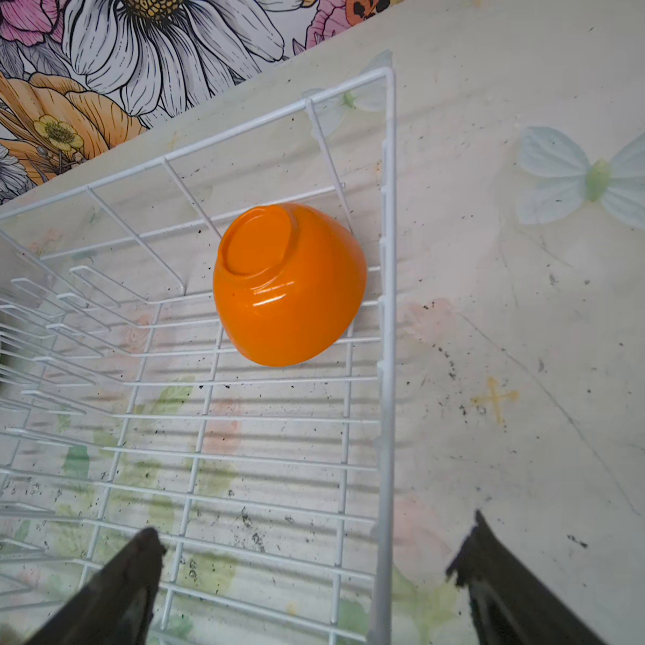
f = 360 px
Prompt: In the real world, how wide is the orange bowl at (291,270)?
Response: The orange bowl at (291,270): about 0.101 meters.

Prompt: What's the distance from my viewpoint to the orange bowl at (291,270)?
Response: 0.218 meters, roughly.

